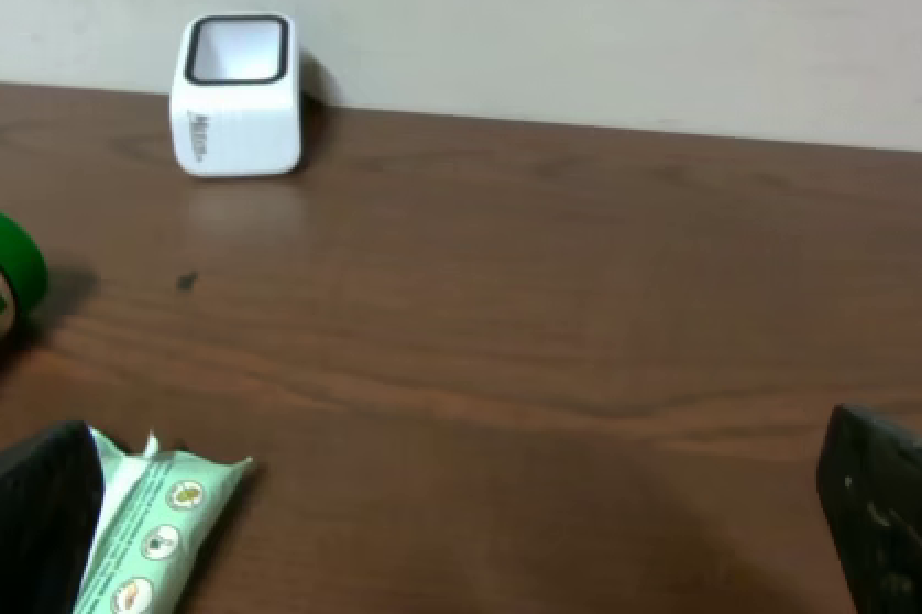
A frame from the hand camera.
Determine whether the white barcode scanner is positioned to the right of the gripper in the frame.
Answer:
No
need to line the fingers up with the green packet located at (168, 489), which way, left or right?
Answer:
Left
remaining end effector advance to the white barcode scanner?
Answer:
16.0 inches
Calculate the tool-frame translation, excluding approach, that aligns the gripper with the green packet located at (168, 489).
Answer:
4.0 inches left, 4.9 inches down
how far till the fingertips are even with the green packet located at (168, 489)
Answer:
4.7 inches
